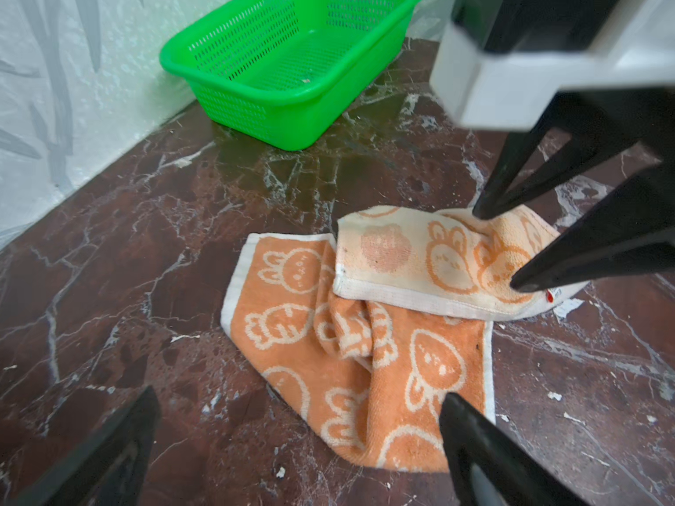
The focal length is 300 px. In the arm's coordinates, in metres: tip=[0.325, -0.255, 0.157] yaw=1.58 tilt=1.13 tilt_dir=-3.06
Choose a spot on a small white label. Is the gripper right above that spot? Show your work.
Small white label: at (565, 305)
Where the gripper would land: (325, 454)
Gap right in the picture ≈ 0.208 m
Gap up in the picture ≈ 0.093 m
Picture right, in the arm's axes = (cos(yaw), sin(yaw)) = (cos(1.58), sin(1.58)) = (-0.009, 1.000)
Picture up, in the arm's axes = (-sin(yaw), cos(yaw)) = (-1.000, -0.009)
Move = gap right × picture right + gap up × picture up = 0.208 × (-0.009, 1.000) + 0.093 × (-1.000, -0.009) = (-0.095, 0.207) m
Goal = tip + move = (0.325, -0.255) + (-0.095, 0.207) = (0.230, -0.048) m
Length of the move = √((-0.095)² + 0.207²) = 0.228 m
Lined up (within 0.02 m)? 0.228 ≥ 0.02, so no
